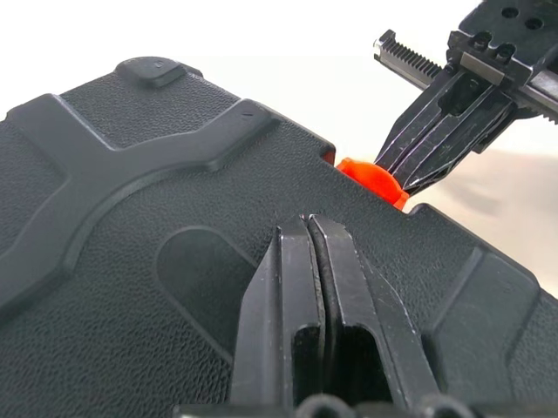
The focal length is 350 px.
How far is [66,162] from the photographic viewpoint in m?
0.120

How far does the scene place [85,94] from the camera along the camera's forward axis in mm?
144

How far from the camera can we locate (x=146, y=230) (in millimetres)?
107

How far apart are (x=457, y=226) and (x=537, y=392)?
48 millimetres

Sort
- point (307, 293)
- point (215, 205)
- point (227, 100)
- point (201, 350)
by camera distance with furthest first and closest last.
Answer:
1. point (227, 100)
2. point (215, 205)
3. point (201, 350)
4. point (307, 293)

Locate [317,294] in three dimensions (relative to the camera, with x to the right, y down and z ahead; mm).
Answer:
(7, 16, 64)

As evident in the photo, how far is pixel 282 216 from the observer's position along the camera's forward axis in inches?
4.46

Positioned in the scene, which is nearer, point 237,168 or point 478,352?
point 478,352

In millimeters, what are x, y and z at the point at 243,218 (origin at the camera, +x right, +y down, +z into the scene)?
(-12, 3, 112)

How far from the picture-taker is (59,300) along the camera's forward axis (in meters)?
0.091

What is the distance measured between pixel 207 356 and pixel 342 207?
6.1 centimetres

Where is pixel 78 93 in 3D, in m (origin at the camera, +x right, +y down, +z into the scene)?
(-0.085, -0.049, 0.144)

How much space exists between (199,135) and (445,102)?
0.099 meters

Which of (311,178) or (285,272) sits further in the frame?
(311,178)

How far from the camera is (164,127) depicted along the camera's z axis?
0.134m

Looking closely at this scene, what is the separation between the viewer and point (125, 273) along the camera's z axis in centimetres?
9.7

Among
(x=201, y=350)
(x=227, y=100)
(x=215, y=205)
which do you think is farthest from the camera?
(x=227, y=100)

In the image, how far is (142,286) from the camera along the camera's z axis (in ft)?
0.311

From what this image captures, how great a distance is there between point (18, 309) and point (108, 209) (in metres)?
0.036

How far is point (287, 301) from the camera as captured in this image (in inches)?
2.40

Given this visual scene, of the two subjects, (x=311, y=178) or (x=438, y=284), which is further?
(x=311, y=178)

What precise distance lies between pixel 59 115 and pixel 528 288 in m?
0.173
